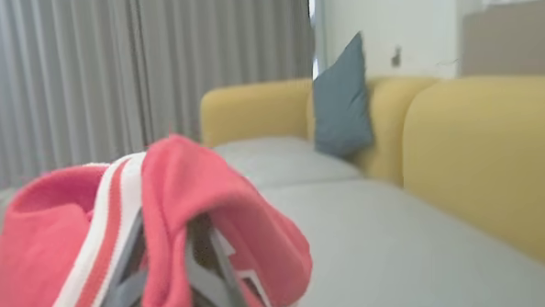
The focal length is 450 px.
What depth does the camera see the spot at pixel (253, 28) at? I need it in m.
3.71 metres
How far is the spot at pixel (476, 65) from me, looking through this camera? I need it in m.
1.82 metres
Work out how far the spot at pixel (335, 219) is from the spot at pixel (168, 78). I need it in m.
2.73 metres
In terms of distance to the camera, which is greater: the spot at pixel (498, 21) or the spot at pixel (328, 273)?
the spot at pixel (498, 21)
